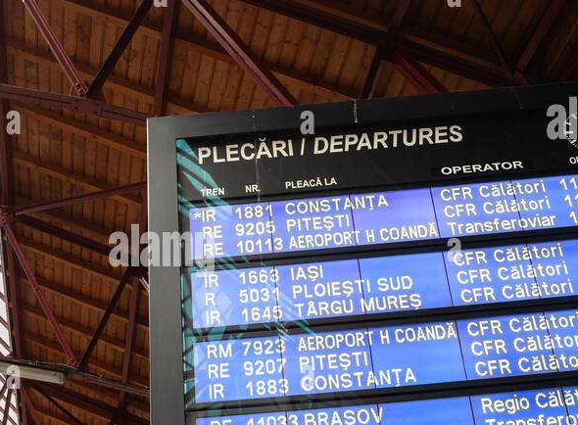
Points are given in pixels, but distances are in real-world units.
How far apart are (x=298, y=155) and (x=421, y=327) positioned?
4.86 feet

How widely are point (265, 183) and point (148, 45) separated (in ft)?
20.8

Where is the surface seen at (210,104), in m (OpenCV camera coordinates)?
(-1.12, -1.51, 11.88)

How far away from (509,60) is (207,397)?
6.09 meters

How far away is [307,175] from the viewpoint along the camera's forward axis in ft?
18.7

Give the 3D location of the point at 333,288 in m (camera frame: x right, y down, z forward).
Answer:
(0.27, 0.47, 5.19)

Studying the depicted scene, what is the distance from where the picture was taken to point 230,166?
569 centimetres

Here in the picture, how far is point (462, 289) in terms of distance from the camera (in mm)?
5232

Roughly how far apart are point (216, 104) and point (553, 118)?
6523mm

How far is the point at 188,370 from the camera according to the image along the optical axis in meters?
4.69

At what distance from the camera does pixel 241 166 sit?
5697 mm

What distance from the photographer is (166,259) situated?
201 inches

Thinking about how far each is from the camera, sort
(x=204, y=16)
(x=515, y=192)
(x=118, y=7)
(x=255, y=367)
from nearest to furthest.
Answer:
(x=255, y=367), (x=515, y=192), (x=204, y=16), (x=118, y=7)

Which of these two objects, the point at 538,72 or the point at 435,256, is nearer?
the point at 435,256

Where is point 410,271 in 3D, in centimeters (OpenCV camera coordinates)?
(74, 38, 532)

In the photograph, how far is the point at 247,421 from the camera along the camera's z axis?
178 inches

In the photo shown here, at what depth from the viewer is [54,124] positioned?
13182 mm

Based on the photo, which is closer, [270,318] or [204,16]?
[270,318]

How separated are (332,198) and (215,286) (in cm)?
104

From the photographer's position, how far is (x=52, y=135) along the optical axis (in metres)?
13.4

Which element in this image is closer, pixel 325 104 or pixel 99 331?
pixel 325 104

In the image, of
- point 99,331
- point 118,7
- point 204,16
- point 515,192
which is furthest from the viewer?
point 99,331

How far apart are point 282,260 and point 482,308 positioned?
4.00 ft
